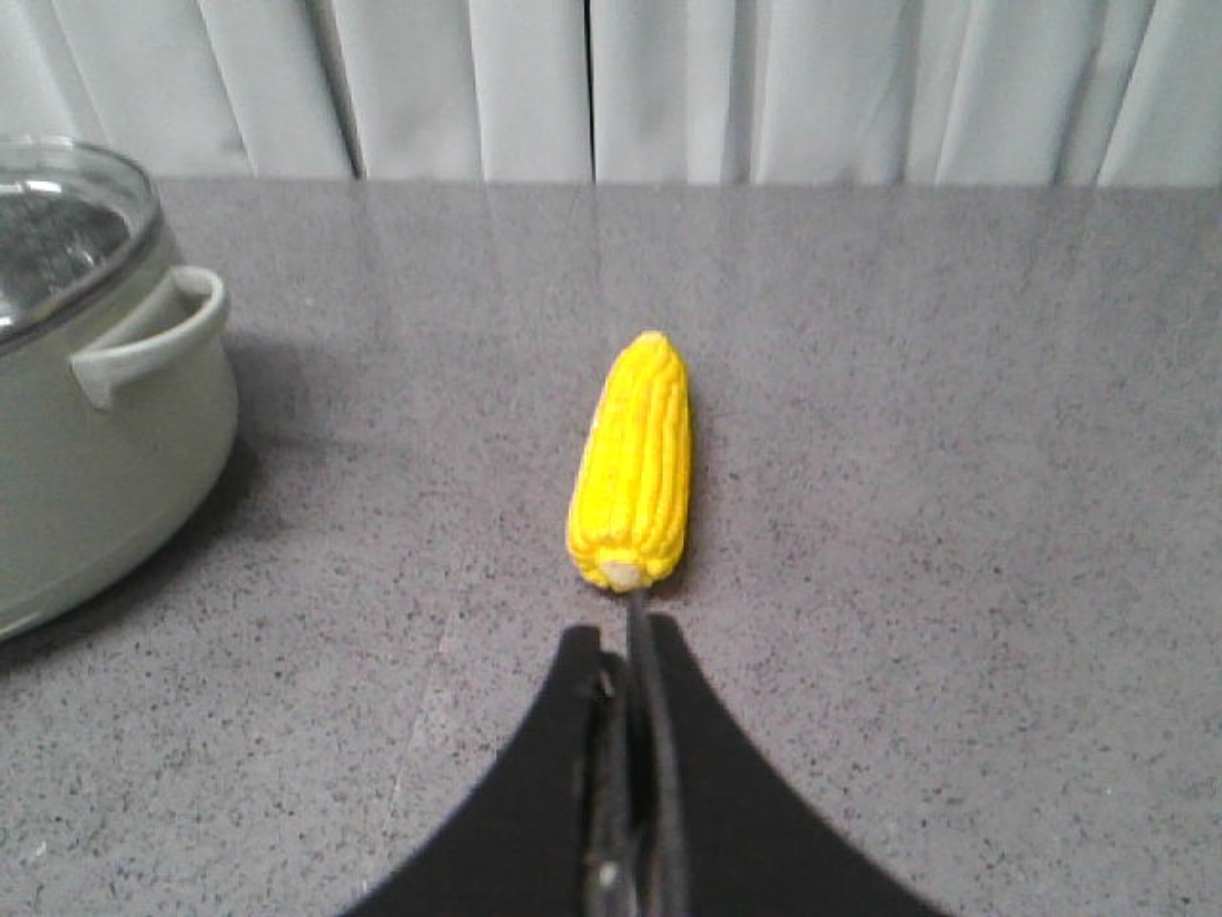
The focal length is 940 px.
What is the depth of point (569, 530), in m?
0.402
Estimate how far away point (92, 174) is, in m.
0.451
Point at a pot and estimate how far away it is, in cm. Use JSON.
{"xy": [117, 377], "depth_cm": 35.6}
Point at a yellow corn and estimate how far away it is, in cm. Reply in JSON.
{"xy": [634, 478], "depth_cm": 40.3}
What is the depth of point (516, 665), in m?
0.384
